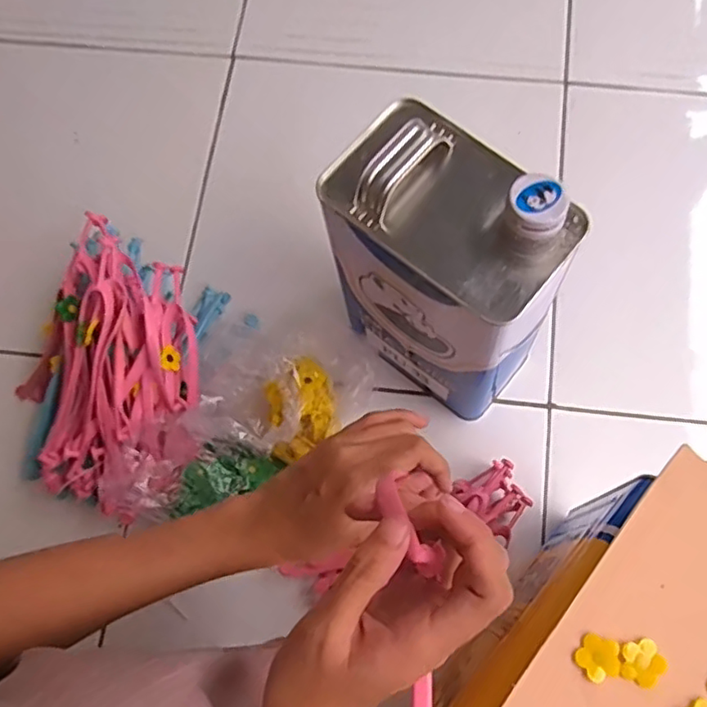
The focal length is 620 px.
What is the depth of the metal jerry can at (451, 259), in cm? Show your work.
Endpoints: (317, 180), (533, 345)
Real size: about 22.9 cm
Apparent size = sqrt((533 - 317)^2 + (345 - 180)^2) = 272 px
Distance = focal length * real size / apparent size = 620 * 22.9 / 272 = 52.2 cm
